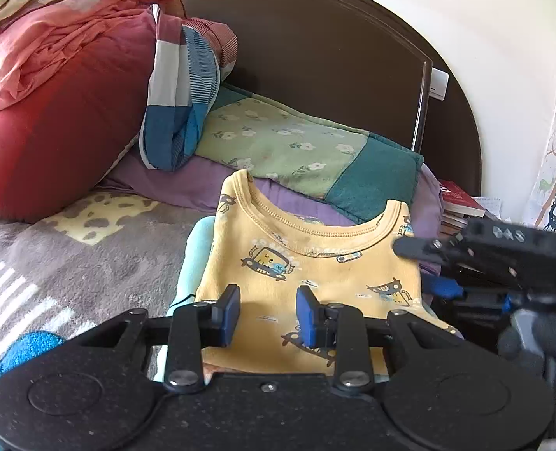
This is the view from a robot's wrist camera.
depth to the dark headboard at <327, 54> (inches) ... 24
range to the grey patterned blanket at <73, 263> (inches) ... 8
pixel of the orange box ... no orange box visible
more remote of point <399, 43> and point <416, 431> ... point <399, 43>
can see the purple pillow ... true
